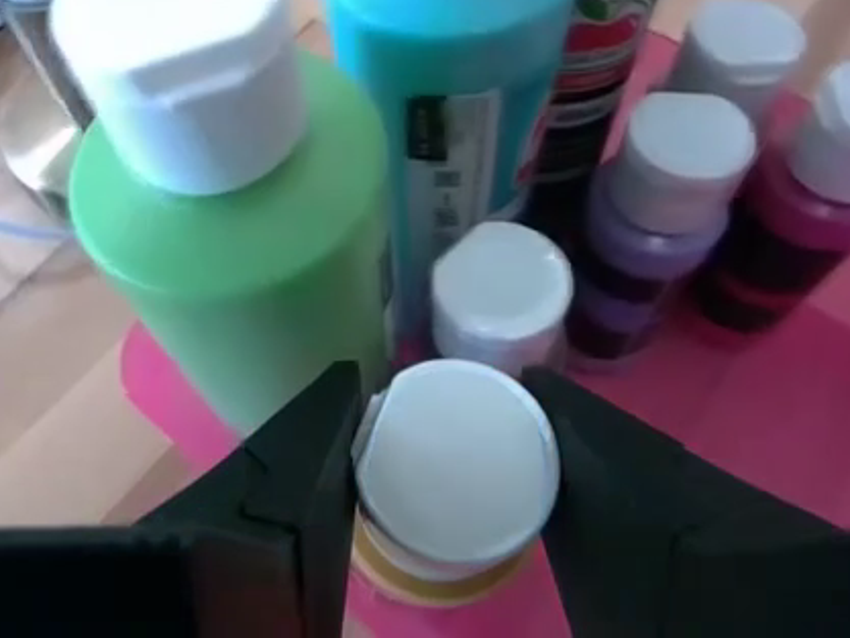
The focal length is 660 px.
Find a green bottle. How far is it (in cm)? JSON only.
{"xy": [245, 239], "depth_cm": 8.8}
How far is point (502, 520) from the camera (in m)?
0.079
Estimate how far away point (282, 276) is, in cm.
9.0
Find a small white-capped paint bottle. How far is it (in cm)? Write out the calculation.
Location: (455, 465)
Endpoints: (359, 483), (557, 483)
Size in the image = 557 - 359 = 198 px
Real size ≈ 2.4 cm
Depth = focal length · real size / size in the image = 660 · 2.4 / 198 = 8.0 cm
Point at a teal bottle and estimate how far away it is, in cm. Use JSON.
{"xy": [461, 78], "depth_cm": 11.9}
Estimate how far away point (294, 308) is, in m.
0.096
